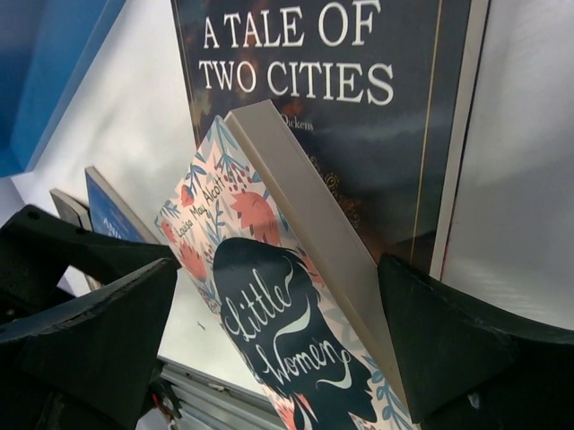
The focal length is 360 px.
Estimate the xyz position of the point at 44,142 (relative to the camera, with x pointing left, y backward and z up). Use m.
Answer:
(0.319, -0.458, 0.098)

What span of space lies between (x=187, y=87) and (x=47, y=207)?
1.815 feet

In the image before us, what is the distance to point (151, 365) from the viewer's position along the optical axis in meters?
0.122

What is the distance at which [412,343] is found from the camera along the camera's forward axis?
0.110 m

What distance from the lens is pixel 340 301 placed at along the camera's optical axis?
0.442 ft

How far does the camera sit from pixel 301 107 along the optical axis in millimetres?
143

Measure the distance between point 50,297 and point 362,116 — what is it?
0.794 feet

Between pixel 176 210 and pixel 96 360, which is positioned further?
pixel 176 210

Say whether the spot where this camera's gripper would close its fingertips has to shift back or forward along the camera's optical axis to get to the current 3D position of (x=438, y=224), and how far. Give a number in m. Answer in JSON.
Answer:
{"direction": "back", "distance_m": 0.024}

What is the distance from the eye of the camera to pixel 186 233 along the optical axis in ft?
0.670

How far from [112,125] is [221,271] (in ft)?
0.671

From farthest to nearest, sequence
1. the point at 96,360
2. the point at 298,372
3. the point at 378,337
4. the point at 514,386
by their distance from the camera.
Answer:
the point at 298,372, the point at 378,337, the point at 96,360, the point at 514,386

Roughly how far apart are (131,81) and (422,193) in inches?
9.33

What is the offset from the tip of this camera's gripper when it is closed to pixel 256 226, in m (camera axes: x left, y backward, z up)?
(0.008, -0.001, 0.016)

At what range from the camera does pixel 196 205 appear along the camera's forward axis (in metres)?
0.181

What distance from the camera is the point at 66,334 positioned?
0.076 m

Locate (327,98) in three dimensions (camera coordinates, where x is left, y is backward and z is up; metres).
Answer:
(-0.015, -0.133, 0.045)

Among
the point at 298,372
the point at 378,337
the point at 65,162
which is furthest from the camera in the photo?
the point at 65,162

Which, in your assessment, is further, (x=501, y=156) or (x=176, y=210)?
(x=176, y=210)

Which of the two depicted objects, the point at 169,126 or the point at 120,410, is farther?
the point at 169,126

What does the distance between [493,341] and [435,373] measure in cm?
3.2

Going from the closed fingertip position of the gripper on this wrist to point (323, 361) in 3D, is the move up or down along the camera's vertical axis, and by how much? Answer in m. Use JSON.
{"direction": "down", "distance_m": 0.046}

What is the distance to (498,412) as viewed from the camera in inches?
2.65

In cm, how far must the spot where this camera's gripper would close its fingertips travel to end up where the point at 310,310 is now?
2.5

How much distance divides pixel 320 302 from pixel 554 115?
0.101 metres

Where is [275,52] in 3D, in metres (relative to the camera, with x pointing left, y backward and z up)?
(0.005, -0.141, 0.066)

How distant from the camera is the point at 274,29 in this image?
0.449 feet
